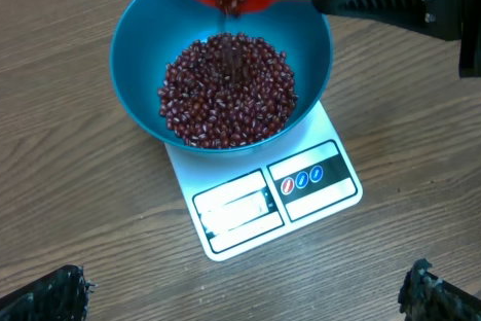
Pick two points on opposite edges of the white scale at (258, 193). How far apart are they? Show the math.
True span ≈ 15.2 cm
Edges: (187, 205), (343, 147)
Span in pixels = √((343 − 187)² + (205 − 147)²) = 166 px
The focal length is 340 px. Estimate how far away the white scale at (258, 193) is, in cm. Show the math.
Depth = focal length × true span ÷ span in pixels = 340 × 15.2 ÷ 166 = 31.1 cm
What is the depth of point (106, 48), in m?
0.38
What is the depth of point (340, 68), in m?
0.36
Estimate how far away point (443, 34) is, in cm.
17.7
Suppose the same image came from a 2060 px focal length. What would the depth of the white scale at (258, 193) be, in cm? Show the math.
Depth = focal length × true span ÷ span in pixels = 2060 × 15.2 ÷ 166 = 188.6 cm
